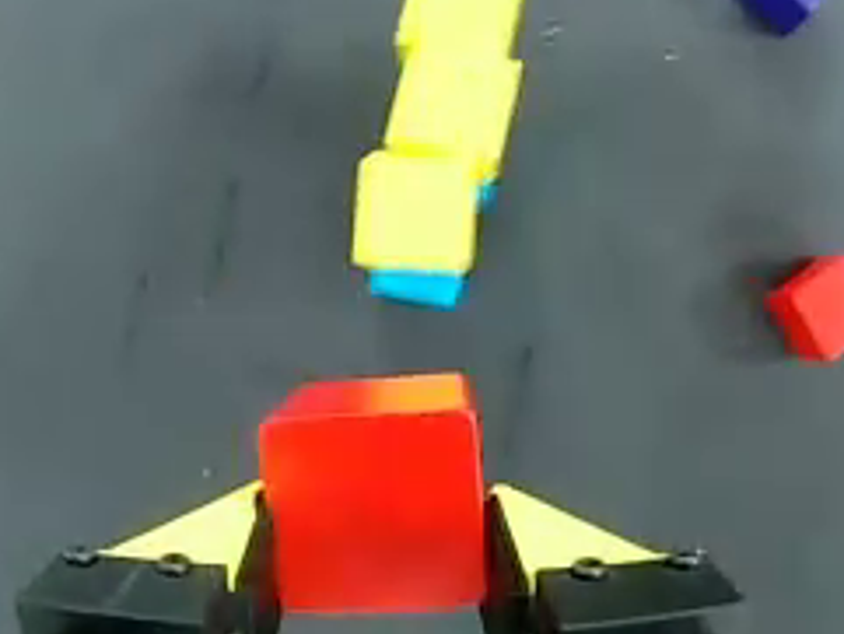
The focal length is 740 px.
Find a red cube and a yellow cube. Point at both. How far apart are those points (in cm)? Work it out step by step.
Red cube: pixel (369, 464), depth ~ 9.9 cm
Yellow cube: pixel (418, 201), depth ~ 20.1 cm
Gap in the image plane ~ 4.0 cm
Depth gap = 20.1 - 9.9 = 10.2 cm
Total distance = sqrt(gap in the image plane**2 + depth gap**2) = sqrt(4.0**2 + 10.2**2) = 11.0 cm
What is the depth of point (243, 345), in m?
0.293
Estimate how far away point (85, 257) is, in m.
0.309
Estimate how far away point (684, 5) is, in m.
0.287
